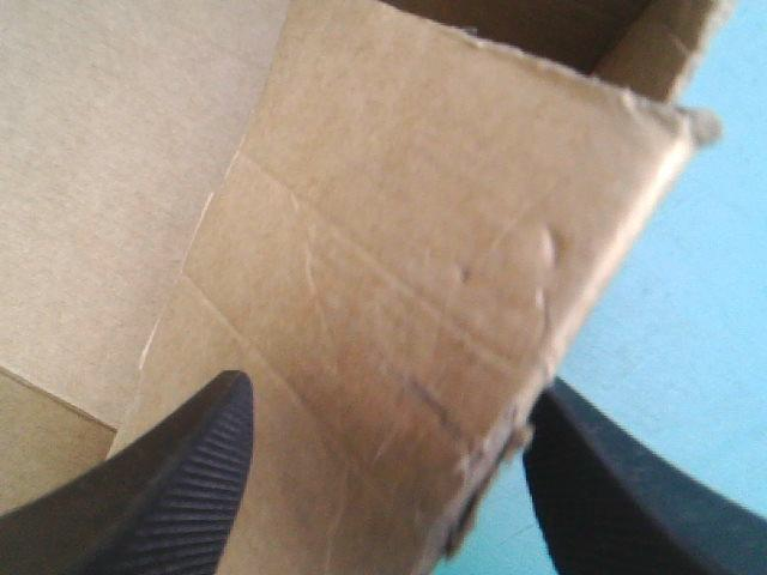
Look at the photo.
1. State whether the teal-green table cover at pixel 707,301 appears left or right of the gripper.
Right
2. how much to move the arm left or right and up or down so it lines up with the brown cardboard box at pixel 420,240
0.3 inches to the right, then 1.3 inches up
3. How much does the wrist need to advance for the fingertips to be even with the brown cardboard box at pixel 420,240?
0.6 inches
4. how far is the teal-green table cover at pixel 707,301 in front of gripper along the direction its pointing
3.4 inches
